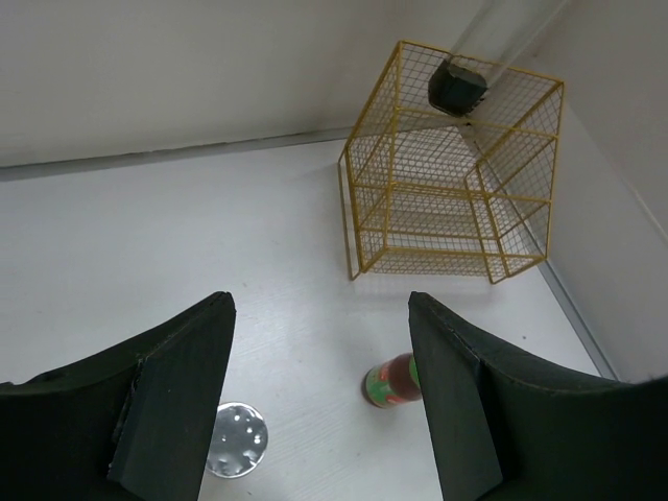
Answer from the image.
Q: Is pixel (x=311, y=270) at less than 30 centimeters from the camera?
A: no
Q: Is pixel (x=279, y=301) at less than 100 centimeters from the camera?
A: yes
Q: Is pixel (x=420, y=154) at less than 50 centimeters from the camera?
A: no
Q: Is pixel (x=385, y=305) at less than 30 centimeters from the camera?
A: no
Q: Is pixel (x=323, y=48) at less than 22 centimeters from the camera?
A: no
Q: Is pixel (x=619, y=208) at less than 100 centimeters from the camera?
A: yes
